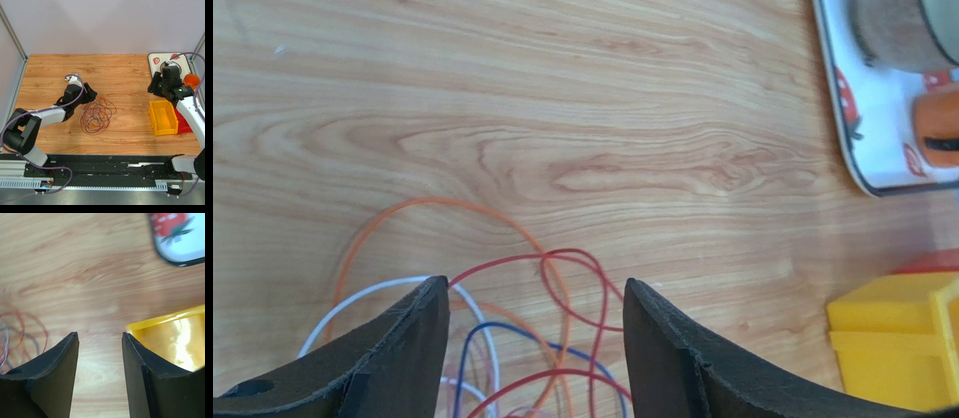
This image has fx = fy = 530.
- the brown pot at x=912, y=0 distance (gripper tips): 447 mm.
